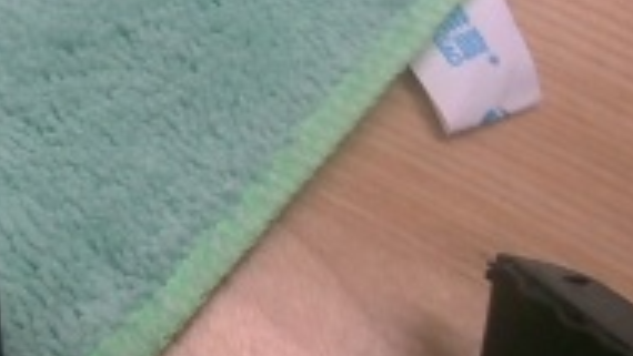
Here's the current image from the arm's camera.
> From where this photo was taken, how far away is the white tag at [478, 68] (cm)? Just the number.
14.0
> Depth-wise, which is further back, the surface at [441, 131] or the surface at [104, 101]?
surface at [441, 131]
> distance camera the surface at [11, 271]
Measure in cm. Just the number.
9.1
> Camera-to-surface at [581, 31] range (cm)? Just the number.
14.9
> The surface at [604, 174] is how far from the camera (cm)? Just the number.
13.6
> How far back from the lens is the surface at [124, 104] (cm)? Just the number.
10.7
